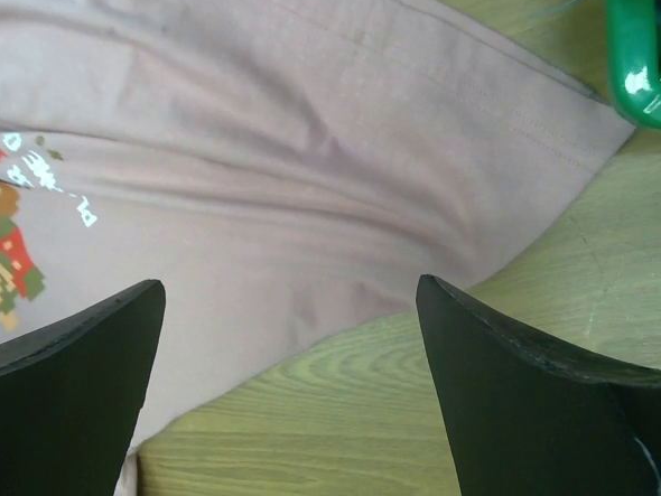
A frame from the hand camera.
how far is the pink fabric located at x=281, y=138 off the gripper centerline, left or right (m)? Return JSON. Count left as positive. -> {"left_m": 0.008}
Estimate how much forward motion is left before the fingertips draw level with the pink fabric located at x=281, y=138. Give it in m. Return JSON. -> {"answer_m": 0.127}
